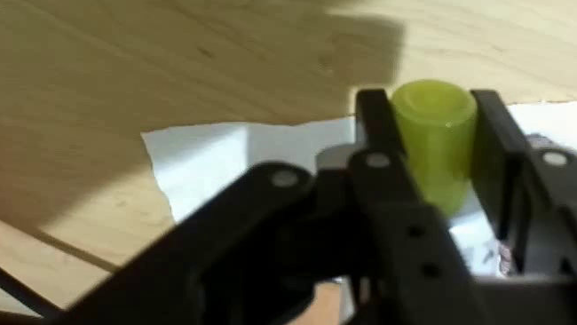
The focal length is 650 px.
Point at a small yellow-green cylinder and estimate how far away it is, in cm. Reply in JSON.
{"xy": [435, 104], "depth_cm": 16.2}
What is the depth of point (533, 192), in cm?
12.2
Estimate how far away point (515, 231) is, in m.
0.136
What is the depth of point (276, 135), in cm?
28.6
